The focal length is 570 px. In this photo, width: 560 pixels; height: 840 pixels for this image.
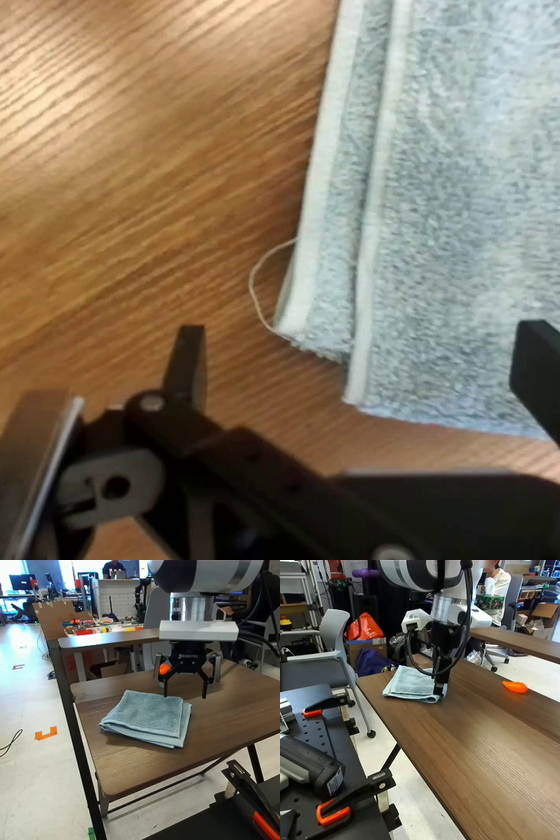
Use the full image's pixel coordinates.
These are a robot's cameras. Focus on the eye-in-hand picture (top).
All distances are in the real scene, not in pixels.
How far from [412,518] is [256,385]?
12.4 centimetres

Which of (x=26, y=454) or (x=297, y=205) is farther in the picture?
(x=297, y=205)

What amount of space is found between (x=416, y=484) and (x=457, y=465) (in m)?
0.134

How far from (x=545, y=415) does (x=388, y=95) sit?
4.07 inches

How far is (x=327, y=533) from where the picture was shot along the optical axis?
7.3 cm

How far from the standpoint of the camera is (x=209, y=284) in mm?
197

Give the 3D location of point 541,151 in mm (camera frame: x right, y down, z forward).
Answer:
(83, -41, 184)

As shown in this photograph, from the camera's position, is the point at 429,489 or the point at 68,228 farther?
the point at 68,228

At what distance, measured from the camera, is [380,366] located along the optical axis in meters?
0.193

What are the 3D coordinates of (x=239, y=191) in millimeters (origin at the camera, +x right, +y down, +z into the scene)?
(-14, -30, 191)

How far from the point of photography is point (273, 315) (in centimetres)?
20.0

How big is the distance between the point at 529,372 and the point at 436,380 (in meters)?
0.046

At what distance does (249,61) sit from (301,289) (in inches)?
2.98

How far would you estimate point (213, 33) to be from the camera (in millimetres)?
181

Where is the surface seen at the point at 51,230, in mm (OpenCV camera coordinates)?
(-78, -17, 192)

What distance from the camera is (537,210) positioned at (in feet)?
0.613

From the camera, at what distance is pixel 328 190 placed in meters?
0.186

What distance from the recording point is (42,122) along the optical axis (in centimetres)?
18.5

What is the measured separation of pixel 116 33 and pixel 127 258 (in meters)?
0.072

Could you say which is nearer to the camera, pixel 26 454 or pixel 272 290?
pixel 26 454

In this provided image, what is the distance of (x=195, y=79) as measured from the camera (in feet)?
0.602
